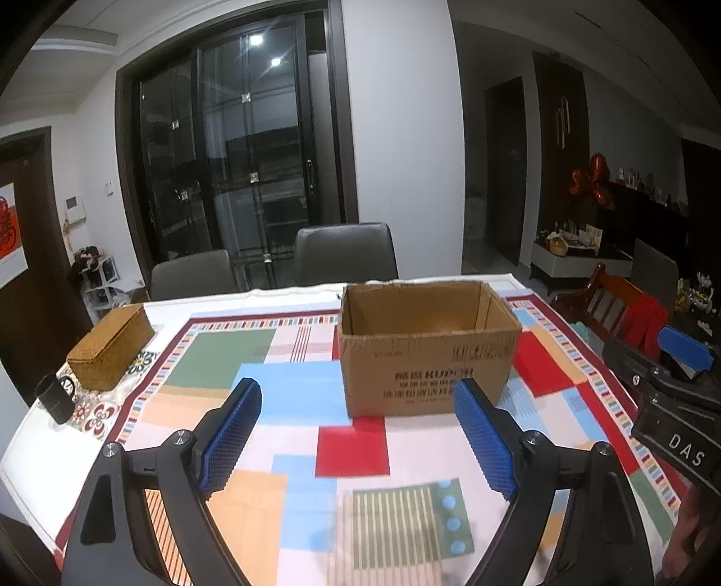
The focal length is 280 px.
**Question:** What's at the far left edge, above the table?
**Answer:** A dark brown door.

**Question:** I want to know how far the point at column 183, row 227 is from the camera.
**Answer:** 5.1 ft

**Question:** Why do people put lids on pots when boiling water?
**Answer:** A lid traps heat so the water boils faster.

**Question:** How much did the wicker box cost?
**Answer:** Can't tell from the photo.

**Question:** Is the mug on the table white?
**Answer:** No, the mug is black.

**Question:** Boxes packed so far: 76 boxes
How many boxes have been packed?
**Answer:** So far, 76 boxes have been packed.

